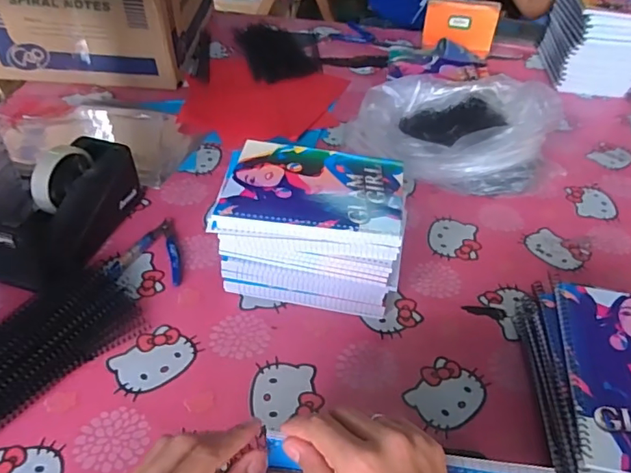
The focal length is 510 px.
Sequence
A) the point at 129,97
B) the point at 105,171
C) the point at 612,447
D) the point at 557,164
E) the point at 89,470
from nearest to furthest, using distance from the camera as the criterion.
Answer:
the point at 612,447 → the point at 89,470 → the point at 105,171 → the point at 557,164 → the point at 129,97

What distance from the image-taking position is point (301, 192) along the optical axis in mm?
572

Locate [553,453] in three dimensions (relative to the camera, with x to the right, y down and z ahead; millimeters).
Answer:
(229, 208, 474)

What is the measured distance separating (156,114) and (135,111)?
43 mm

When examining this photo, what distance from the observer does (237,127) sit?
0.913m

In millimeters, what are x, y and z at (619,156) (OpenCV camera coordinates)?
(553, -146, 893)

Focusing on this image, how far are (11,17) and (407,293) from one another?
850 millimetres

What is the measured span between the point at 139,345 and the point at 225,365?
0.330 ft

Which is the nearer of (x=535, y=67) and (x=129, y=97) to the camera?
(x=129, y=97)

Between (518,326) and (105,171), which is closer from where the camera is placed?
(518,326)

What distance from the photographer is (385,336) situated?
0.594m

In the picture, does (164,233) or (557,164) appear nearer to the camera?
(164,233)

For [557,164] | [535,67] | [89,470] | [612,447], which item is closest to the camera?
[612,447]

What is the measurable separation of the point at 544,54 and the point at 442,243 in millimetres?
704

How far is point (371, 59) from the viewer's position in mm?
1136

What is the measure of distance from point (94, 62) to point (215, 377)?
0.715 m

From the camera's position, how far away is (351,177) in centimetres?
60.0

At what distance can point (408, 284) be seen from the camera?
65.5cm

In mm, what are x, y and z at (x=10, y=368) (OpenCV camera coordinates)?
(-305, 132, 528)

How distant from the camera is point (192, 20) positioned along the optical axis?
1.123 meters

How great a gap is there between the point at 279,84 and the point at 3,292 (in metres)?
0.632

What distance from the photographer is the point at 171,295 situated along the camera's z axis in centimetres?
63.3

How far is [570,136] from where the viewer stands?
934 mm
